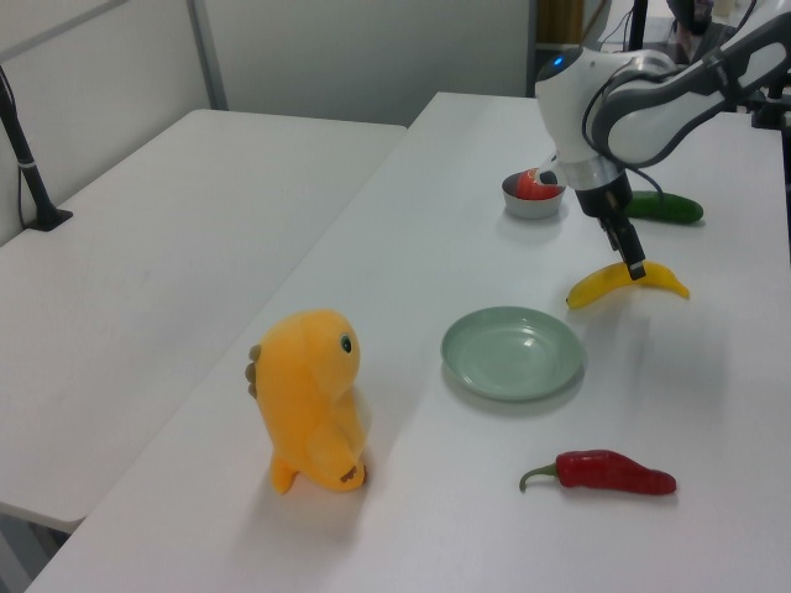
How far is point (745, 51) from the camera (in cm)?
82.8
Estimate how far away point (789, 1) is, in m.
0.812
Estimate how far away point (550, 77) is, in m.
0.981
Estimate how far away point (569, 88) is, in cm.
97.6
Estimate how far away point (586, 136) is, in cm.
101.3
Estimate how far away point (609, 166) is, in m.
1.039
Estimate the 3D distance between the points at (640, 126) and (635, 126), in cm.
0.6
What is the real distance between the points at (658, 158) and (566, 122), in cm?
13.9
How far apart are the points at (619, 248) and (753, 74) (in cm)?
33.0
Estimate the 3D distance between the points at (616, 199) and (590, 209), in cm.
3.9
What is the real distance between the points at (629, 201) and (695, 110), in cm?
22.8
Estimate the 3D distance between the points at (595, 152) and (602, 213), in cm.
10.2
